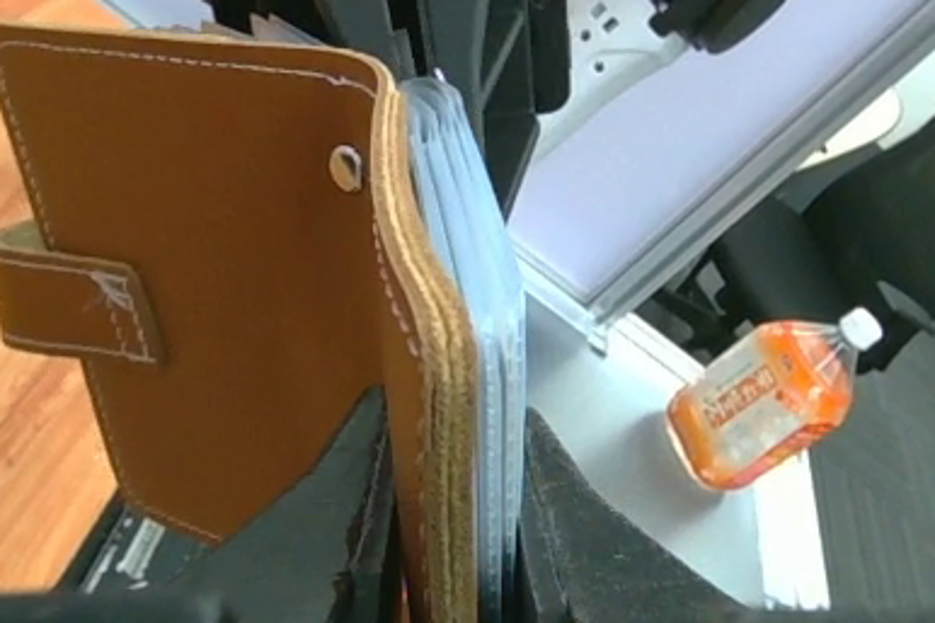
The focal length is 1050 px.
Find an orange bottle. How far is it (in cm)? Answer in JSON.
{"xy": [761, 406], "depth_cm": 88.1}
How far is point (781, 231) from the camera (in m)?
2.689
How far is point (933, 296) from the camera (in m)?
2.494
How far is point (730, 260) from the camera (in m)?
2.432
